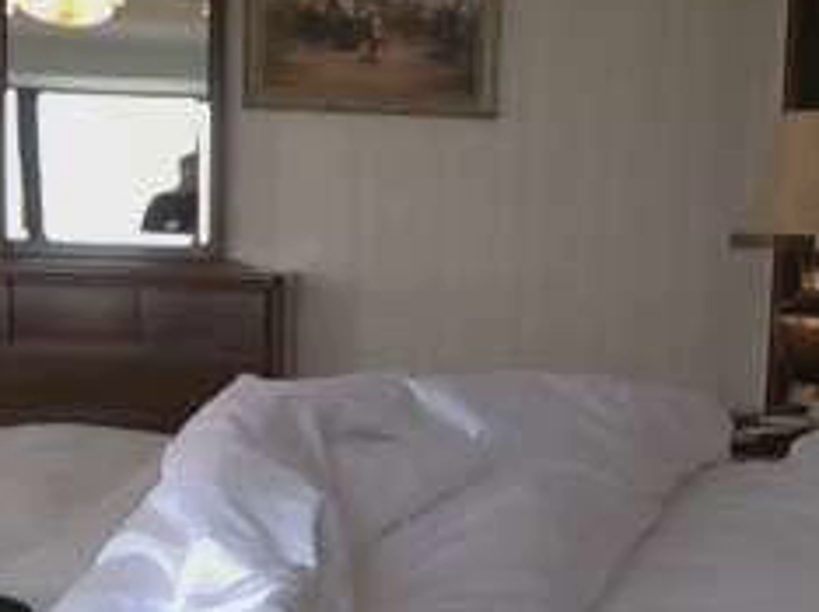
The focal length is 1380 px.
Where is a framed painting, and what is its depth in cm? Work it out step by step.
Pixel: (372, 15)
Edges: (248, 10), (500, 18)
Size in the image = sqrt((500 - 248)**2 + (18 - 10)**2) = 252 px
Physical size ~ 78.1 cm
Depth = focal length * physical size / size in the image = 1380 * 78.1 / 252 = 427.7 cm
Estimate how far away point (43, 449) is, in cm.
217.8
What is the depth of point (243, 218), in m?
4.349
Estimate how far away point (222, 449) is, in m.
0.979
